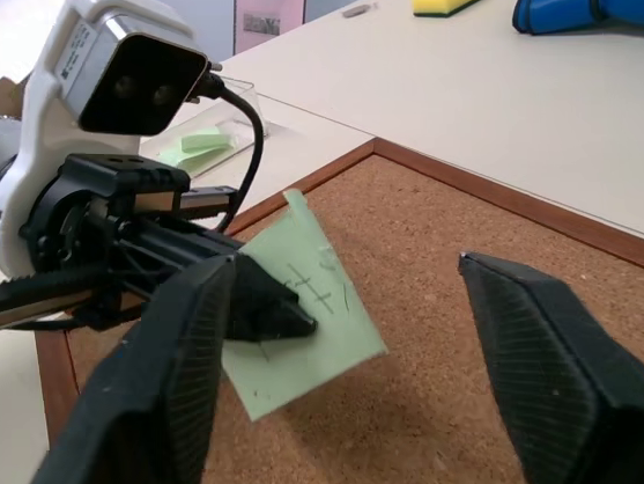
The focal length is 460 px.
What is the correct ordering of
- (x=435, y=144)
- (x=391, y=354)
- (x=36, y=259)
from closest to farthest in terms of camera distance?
(x=36, y=259) → (x=391, y=354) → (x=435, y=144)

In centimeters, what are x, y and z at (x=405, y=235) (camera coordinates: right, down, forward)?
(5.1, -0.4, 28.0)

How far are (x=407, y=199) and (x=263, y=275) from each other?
0.19m

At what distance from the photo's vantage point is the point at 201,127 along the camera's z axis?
491 millimetres

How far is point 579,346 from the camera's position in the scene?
0.216 ft

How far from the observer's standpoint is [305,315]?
13.4 centimetres

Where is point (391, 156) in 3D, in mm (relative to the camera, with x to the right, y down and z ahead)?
(53, -66, 352)

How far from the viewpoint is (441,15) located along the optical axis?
0.68 m

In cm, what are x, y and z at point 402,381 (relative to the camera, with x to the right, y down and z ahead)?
(3.6, 6.2, 20.4)

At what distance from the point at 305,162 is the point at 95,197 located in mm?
293

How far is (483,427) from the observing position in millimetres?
181

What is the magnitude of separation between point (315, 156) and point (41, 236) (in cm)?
31.2

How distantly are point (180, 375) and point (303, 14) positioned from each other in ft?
3.75

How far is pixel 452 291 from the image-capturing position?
0.24 meters

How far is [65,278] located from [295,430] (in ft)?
0.38

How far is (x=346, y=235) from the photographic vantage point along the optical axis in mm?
292

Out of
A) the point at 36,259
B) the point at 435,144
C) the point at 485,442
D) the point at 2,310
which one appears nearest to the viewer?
the point at 2,310

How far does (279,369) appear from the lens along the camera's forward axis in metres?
0.14

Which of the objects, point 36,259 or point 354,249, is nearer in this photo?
point 36,259

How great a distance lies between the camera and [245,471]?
187mm

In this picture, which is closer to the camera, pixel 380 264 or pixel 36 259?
pixel 36 259

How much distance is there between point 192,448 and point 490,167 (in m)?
0.33

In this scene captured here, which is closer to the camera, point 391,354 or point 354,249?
point 391,354
